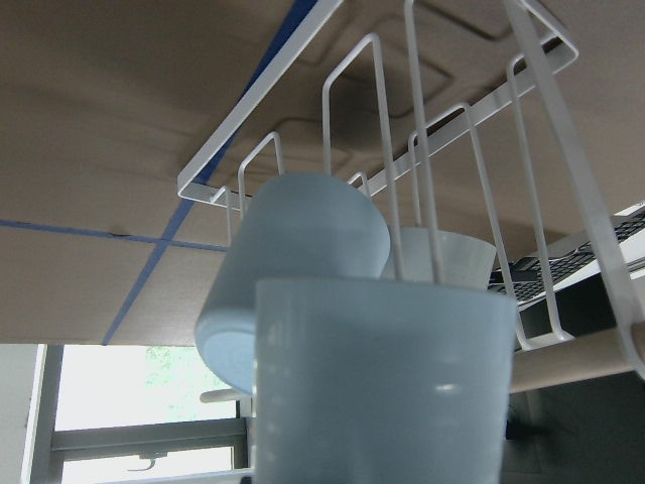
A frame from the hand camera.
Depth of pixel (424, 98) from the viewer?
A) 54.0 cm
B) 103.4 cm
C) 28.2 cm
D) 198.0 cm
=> C
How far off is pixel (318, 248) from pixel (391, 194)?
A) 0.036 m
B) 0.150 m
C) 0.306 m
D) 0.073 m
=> A
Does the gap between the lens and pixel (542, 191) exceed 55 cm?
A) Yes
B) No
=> B
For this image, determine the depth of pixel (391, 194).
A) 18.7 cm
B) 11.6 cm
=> A
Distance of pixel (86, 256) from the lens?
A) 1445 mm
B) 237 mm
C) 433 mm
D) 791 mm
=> C
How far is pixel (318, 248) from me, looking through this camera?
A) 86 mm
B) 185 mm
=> B
